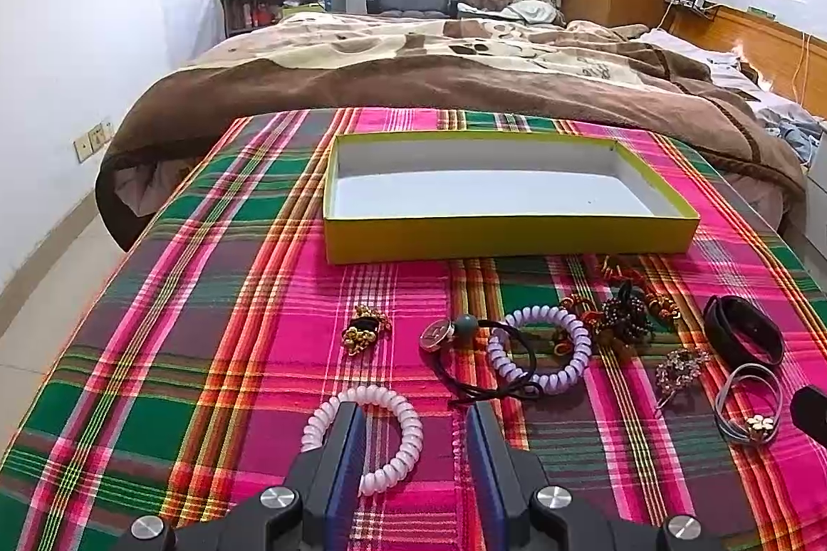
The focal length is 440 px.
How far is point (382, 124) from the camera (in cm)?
47.2
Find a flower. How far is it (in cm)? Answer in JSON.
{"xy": [749, 408], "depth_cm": 19.5}
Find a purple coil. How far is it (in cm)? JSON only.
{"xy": [539, 351], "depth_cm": 22.9}
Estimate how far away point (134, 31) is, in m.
1.34
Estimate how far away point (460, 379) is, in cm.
21.4
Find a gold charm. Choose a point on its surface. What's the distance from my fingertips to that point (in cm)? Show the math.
Where the fingertips would meet: at (418, 415), depth ≈ 13.1 cm
Gold charm: at (365, 333), depth ≈ 22.2 cm
Forward = object depth − fingertip depth = 22.2 − 13.1 = 9.1 cm
Right of the fingertips ≈ -2.7 cm
Down from the fingertips ≈ -1.8 cm
Straight-line distance = √(forward² + right² + down²) = √(9.1² + (-2.7)² + (-1.8)²) = 9.7 cm
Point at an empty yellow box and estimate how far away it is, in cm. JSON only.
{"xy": [511, 233], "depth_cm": 27.4}
